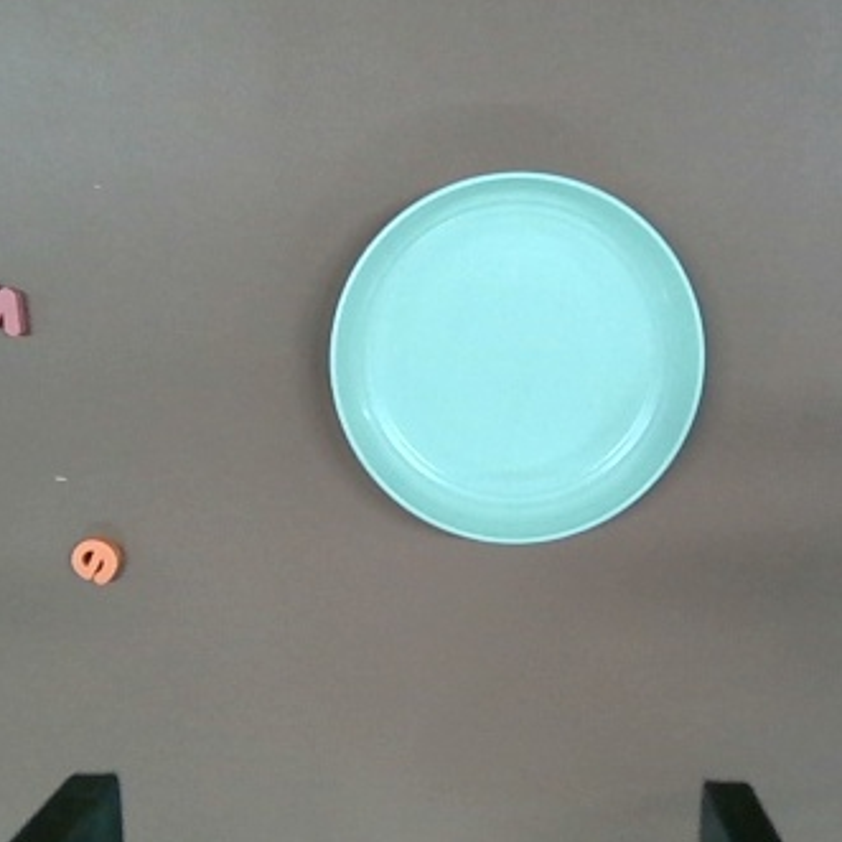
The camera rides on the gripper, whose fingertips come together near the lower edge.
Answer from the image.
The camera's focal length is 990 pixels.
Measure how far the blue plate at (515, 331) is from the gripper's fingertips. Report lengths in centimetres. 39.5 centimetres in a straight line.
